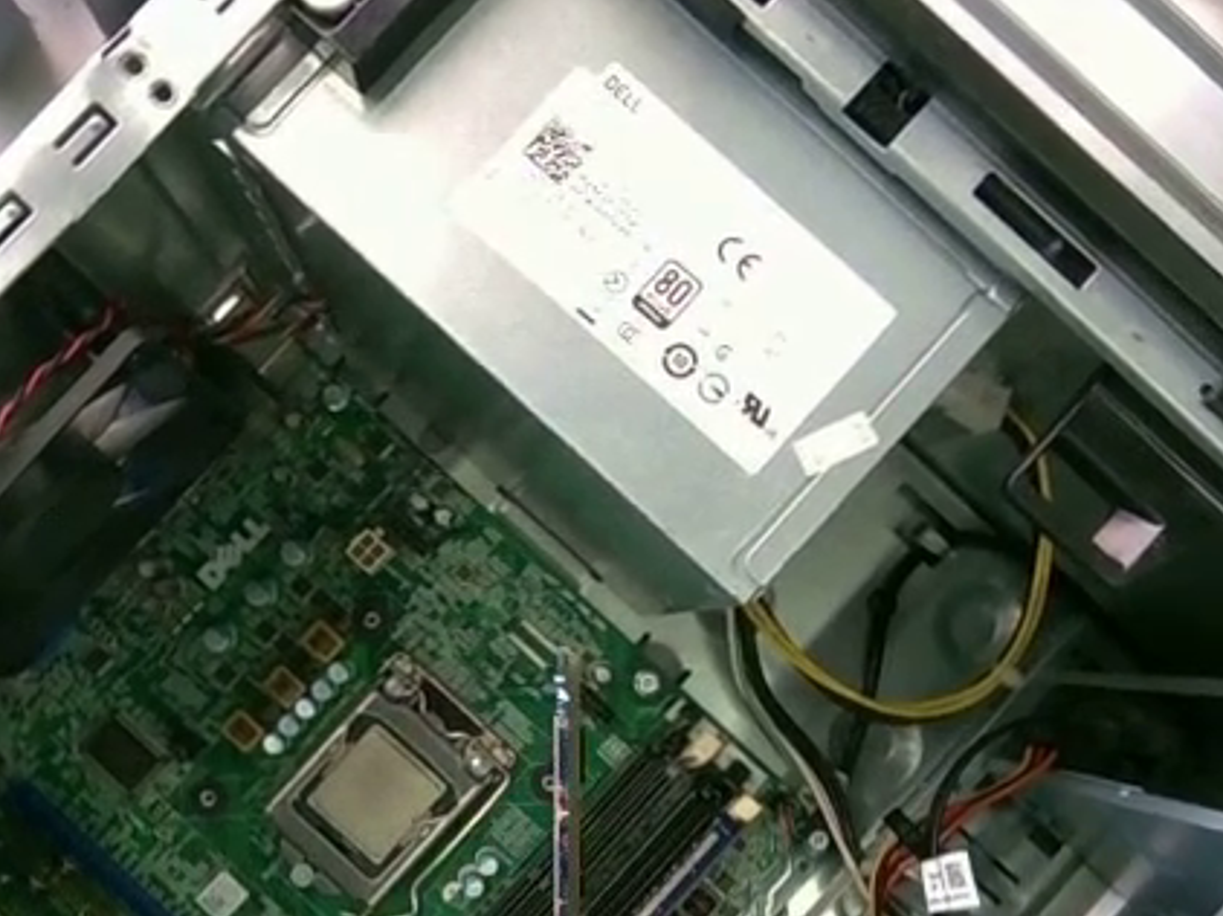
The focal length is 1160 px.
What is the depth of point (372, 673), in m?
0.356
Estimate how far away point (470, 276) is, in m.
0.220
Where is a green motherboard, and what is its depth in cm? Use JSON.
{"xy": [224, 856], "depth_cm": 35.5}
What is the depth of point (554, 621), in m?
0.359
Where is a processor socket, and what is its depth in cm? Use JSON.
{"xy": [410, 769], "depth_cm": 35.3}
